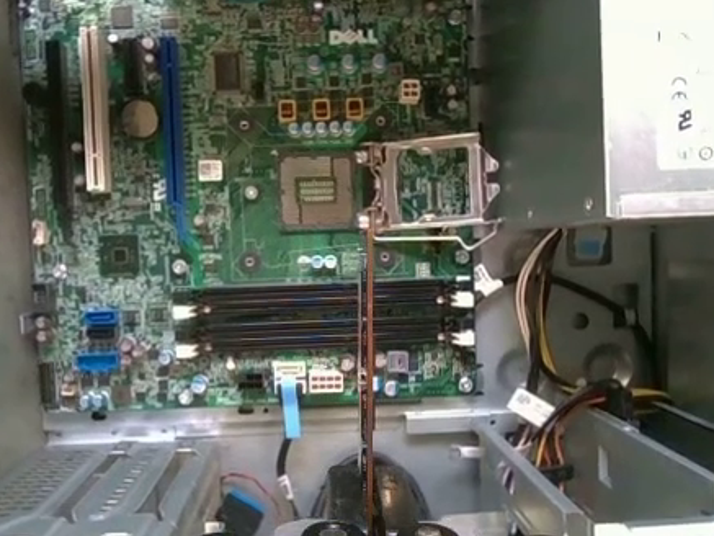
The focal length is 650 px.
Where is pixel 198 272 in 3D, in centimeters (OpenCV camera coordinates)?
(-8.8, 0.2, 35.3)

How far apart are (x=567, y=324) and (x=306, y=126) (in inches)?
7.37

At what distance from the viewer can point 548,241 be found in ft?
1.17

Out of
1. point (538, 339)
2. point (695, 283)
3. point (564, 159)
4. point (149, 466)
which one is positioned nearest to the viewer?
point (564, 159)

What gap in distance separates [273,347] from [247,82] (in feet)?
0.48

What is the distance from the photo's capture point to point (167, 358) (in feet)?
1.14

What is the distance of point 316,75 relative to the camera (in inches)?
14.00

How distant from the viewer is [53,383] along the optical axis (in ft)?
1.13

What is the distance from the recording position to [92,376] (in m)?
0.35

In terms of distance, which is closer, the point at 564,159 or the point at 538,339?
the point at 564,159

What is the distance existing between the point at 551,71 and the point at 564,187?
0.05m

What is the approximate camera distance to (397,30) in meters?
0.36

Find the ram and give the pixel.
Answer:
(366,347)

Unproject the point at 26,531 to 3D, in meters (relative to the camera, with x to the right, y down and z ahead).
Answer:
(-0.125, 0.100, 0.233)

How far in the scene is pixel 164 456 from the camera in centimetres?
32.9

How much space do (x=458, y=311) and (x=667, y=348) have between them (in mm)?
119

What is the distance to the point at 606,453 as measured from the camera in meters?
0.31
